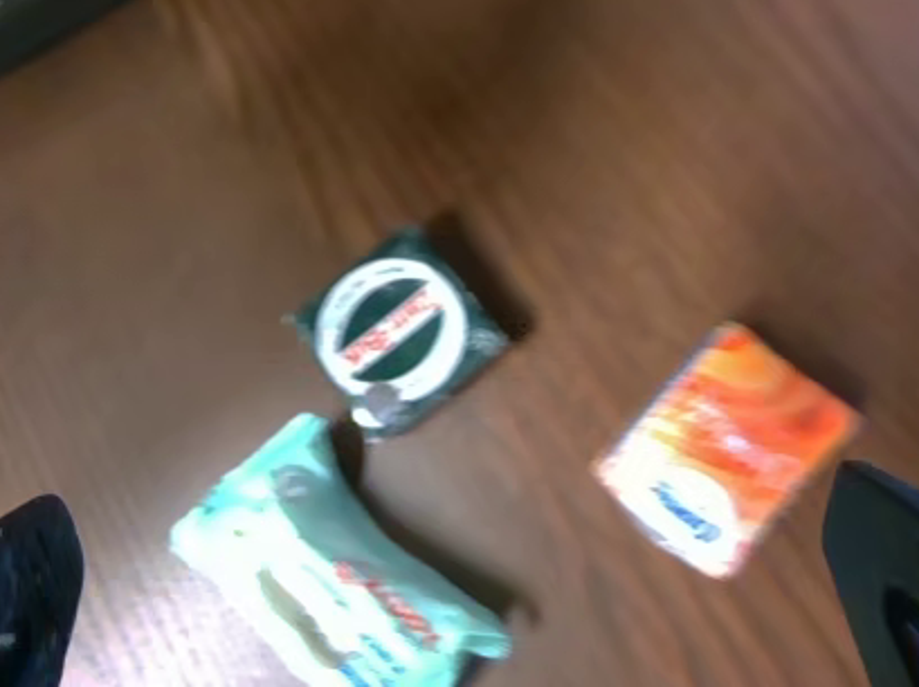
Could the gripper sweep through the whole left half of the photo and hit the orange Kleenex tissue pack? no
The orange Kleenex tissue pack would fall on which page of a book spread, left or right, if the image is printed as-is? right
